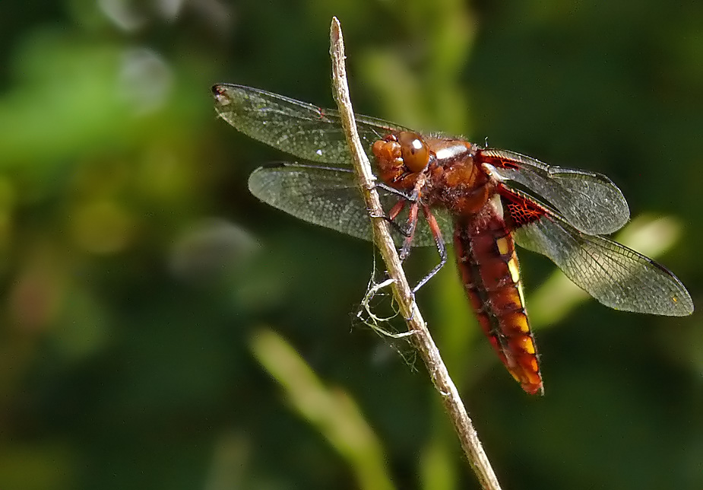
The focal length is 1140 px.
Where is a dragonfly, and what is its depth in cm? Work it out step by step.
Location: (459, 213)
Endpoints: (216, 106), (691, 308)
Apparent span = √((691 - 216)² + (308 - 106)²) = 516 px
Real span ≈ 6.2 cm
Distance = focal length × real span / apparent span = 1140 × 6.2 / 516 = 13.7 cm
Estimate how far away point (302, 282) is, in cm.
17.8
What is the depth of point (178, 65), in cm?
17.9
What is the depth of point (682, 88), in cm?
17.1
